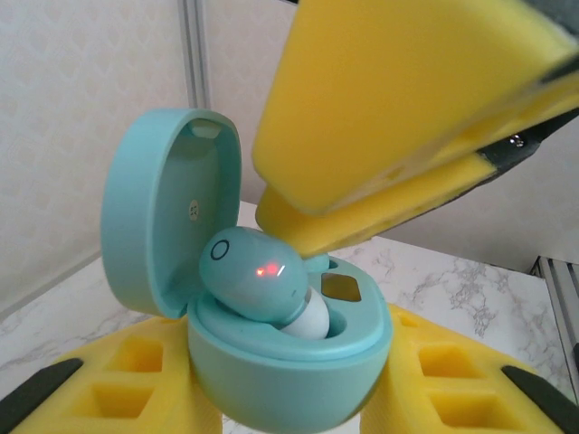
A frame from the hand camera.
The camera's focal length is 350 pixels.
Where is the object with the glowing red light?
In the open teal case
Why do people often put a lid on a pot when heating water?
A lid traps heat, so the water boils faster.
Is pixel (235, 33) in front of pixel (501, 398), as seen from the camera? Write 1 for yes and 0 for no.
0
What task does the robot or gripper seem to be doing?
It seems to be placing an earbud into its charging case or taking it out.
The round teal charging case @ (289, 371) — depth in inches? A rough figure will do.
Around 2 inches
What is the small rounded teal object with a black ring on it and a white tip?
A wireless earbud
